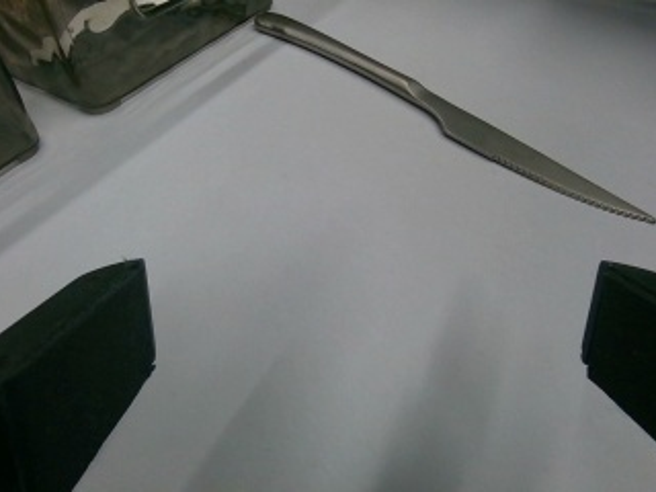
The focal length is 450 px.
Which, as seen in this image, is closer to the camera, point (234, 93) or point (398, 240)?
point (398, 240)

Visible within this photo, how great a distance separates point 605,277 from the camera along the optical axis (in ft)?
0.260

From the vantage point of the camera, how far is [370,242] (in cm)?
16.9

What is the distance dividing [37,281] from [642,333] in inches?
6.46

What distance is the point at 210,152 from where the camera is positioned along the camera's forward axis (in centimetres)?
19.2

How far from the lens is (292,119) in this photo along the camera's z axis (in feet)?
0.696

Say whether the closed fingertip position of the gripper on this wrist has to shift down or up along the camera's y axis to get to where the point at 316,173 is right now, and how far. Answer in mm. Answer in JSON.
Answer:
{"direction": "up", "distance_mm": 39}

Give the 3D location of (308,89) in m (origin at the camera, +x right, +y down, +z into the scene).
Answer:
(-0.010, -0.081, 0.230)

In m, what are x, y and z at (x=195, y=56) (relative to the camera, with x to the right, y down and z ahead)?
(-0.071, -0.102, 0.239)

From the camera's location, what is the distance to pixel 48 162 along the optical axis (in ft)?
0.590

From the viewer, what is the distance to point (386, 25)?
0.941 ft

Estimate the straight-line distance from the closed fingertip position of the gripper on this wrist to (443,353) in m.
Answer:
0.049

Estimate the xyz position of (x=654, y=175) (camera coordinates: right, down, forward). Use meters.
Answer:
(0.156, -0.034, 0.210)

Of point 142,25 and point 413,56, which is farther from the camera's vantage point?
point 413,56

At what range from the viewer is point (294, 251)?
163 mm

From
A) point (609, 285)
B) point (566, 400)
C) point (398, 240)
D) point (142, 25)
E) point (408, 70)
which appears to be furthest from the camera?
point (408, 70)

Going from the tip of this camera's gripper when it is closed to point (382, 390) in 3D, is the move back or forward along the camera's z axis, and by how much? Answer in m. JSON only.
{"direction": "forward", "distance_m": 0.021}

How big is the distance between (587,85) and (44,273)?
0.953 ft

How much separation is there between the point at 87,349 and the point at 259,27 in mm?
242

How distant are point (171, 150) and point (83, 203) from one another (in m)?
0.043

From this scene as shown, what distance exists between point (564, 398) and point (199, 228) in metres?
0.136

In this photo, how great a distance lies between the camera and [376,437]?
4.93 inches

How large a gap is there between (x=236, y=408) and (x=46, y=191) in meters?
0.115

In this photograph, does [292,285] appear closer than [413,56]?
Yes

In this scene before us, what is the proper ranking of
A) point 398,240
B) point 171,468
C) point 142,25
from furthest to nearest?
point 142,25 → point 398,240 → point 171,468

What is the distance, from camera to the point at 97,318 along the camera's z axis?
0.224 ft

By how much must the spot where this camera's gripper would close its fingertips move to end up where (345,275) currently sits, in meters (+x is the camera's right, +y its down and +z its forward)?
(-0.003, 0.003, 0.045)
